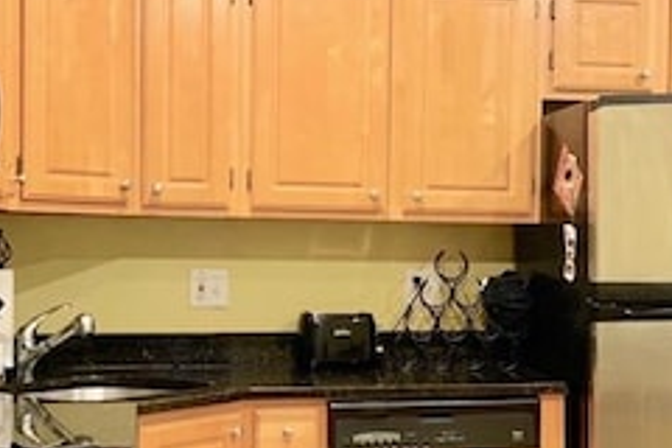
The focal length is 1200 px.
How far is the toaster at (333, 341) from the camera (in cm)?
353.5
